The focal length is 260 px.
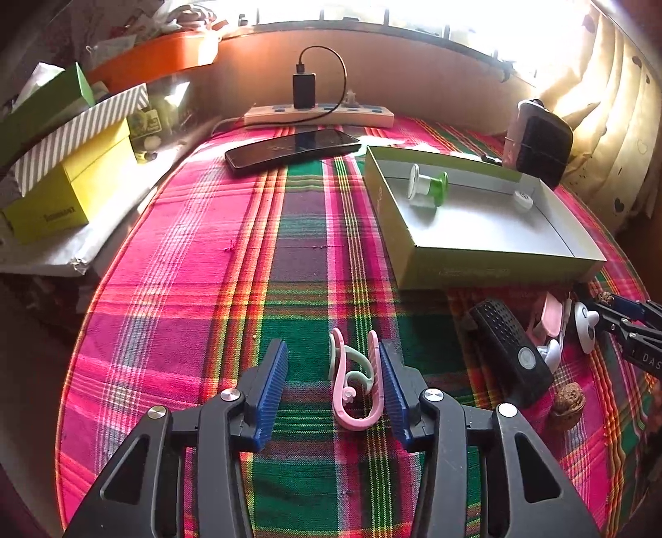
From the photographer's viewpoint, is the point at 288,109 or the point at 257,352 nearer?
the point at 257,352

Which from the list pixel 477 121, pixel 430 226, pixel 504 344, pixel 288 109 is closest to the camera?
pixel 504 344

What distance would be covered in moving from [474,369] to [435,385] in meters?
0.028

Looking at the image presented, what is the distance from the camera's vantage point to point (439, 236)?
18.8 cm

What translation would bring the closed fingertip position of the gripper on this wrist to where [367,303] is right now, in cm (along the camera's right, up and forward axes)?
(2.2, 2.2, 1.8)

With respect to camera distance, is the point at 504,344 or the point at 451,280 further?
the point at 451,280

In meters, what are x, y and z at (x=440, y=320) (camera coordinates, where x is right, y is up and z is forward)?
(0.066, -0.023, 0.142)

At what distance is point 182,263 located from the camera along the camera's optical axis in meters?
0.163

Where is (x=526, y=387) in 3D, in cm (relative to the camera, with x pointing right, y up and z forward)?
(9.8, -5.3, 9.2)

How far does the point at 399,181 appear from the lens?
24.0cm

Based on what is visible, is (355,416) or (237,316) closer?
(355,416)

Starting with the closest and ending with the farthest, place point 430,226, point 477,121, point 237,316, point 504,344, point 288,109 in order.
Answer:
point 504,344 → point 237,316 → point 430,226 → point 288,109 → point 477,121

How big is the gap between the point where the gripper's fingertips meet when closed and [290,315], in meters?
0.029

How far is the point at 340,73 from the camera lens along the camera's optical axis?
1.376 ft

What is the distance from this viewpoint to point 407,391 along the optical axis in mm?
79

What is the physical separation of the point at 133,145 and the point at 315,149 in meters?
0.388

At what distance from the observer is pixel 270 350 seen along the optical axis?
0.105 m

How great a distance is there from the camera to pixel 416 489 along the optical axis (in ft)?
0.274

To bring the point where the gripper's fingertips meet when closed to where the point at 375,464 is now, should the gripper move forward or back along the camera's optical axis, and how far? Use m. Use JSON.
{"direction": "back", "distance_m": 0.038}

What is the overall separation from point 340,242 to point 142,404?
167 mm

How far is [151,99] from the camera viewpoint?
11.10 inches

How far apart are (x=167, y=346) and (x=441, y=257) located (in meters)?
0.163

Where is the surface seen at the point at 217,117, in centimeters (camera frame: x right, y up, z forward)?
(-26.2, 37.8, 45.8)

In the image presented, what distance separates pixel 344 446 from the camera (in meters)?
0.098

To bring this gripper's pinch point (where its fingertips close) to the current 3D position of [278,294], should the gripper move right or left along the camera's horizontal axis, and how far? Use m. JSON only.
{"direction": "left", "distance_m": 0.031}

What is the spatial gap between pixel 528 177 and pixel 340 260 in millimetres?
278

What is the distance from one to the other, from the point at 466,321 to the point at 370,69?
558 mm
